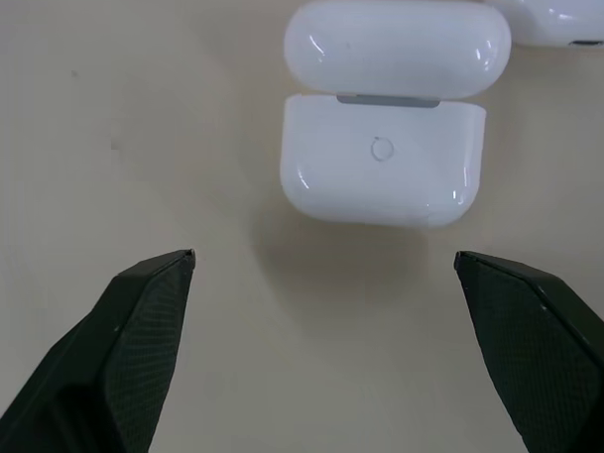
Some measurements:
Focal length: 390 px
> From the camera, how far is the point at column 500, row 68? Round it. Spell it out.
eight centimetres
> What's the distance to the point at column 423, row 248 from the camera position? Round it. Spell it out.
ten centimetres
> Any idea how far the point at column 326, row 202 is from the point at column 423, row 248? Round it. Spell it out.
three centimetres
